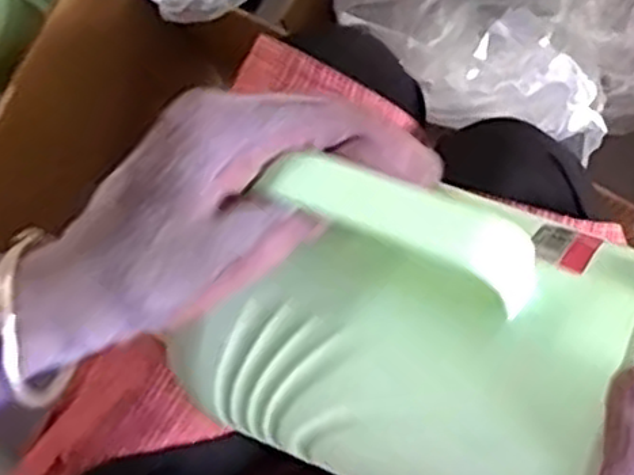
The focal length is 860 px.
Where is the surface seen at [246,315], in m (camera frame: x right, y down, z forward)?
(-0.023, 0.028, 0.348)

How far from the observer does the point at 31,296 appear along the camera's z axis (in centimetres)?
32.9

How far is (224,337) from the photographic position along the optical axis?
353mm

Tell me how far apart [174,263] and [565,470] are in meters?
0.151

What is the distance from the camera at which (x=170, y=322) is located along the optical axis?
0.340m

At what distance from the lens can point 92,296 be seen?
0.327 metres

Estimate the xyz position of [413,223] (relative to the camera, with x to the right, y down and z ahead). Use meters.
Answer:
(0.035, -0.005, 0.308)

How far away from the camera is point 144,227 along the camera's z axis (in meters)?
0.319

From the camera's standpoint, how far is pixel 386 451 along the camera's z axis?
0.338 m

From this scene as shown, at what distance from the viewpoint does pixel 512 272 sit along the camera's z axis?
1.002ft

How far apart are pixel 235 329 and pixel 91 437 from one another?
195 mm

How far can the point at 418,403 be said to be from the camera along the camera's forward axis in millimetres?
323

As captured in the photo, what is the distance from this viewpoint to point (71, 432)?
0.538 meters

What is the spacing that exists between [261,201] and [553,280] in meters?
0.109

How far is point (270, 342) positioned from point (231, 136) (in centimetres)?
7.9

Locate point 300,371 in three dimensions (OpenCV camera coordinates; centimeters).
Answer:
(-0.3, 4.8, 34.0)
